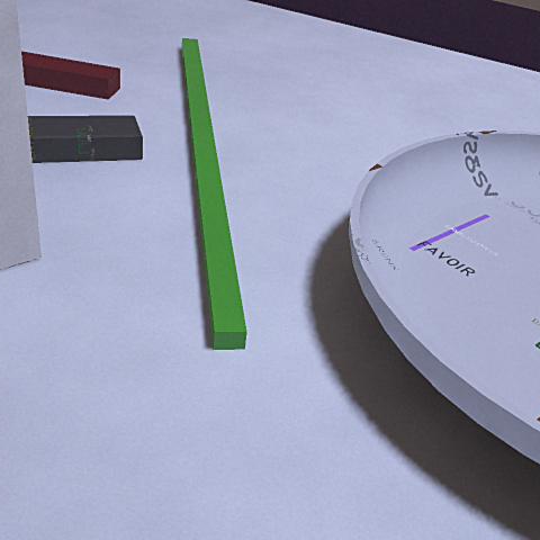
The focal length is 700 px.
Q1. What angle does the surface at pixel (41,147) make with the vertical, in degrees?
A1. approx. 0°

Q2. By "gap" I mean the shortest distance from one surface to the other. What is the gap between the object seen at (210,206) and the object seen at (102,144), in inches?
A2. approx. 0.8 inches

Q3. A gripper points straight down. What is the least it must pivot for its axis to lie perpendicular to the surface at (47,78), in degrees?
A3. approx. 90°

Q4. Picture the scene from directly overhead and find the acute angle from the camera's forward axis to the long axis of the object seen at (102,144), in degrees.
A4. approx. 69°

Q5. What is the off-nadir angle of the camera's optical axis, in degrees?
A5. approx. 56°

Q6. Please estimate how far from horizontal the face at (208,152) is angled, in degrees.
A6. approx. 0°

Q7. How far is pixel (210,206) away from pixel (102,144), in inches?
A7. approx. 2.4 inches

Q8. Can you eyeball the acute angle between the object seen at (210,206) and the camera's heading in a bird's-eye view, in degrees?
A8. approx. 12°

